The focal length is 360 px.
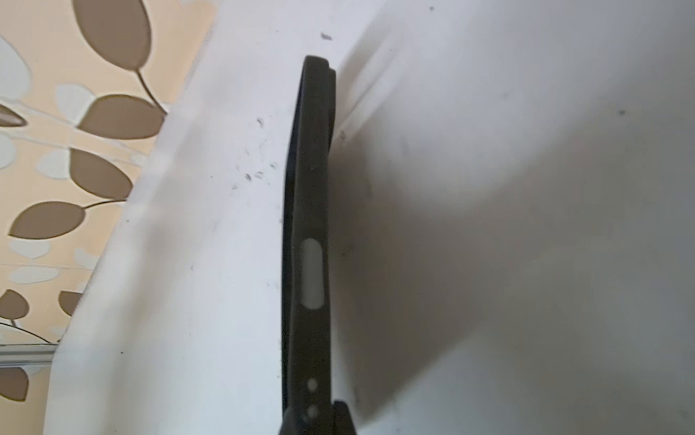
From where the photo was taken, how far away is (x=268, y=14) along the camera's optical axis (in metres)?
0.27

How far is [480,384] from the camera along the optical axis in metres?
0.11

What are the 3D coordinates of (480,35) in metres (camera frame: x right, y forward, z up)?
(0.048, 0.138, 0.063)

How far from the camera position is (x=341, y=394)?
5.91 inches

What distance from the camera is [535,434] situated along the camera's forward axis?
0.10m

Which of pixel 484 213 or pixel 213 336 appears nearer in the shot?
pixel 484 213

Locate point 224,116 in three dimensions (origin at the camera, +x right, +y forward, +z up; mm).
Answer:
(-104, 293, 80)

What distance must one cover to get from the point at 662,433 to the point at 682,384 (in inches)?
0.44

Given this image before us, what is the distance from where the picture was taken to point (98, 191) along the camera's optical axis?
50.3 cm

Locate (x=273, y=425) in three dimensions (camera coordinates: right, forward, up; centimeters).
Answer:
(-3.8, 17.7, -9.9)

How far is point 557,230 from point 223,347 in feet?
0.65

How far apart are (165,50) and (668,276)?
1.523ft

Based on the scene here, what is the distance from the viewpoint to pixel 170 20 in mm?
379

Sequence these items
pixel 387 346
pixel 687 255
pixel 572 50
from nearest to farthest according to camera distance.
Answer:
pixel 687 255 → pixel 572 50 → pixel 387 346

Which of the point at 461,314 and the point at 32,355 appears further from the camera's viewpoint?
the point at 32,355

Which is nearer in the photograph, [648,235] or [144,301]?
[648,235]

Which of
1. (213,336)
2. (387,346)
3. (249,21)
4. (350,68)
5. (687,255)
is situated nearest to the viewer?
(687,255)

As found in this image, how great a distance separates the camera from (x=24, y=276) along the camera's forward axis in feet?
1.89

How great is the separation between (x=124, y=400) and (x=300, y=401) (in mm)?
368

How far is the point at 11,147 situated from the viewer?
412 mm

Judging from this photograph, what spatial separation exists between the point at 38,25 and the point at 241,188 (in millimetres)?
305

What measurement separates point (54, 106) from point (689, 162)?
54.1 centimetres

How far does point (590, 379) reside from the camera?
9.6 cm
